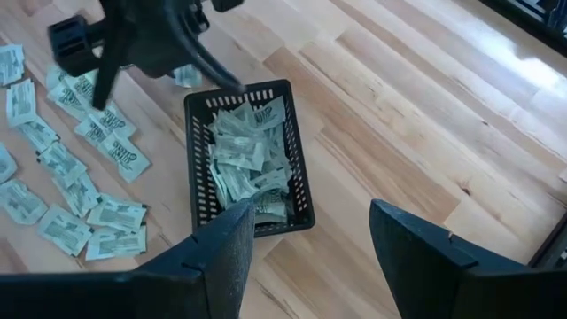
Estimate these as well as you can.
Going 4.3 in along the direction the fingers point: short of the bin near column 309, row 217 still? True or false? True.
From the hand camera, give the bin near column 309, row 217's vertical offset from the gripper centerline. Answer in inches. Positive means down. 3.5
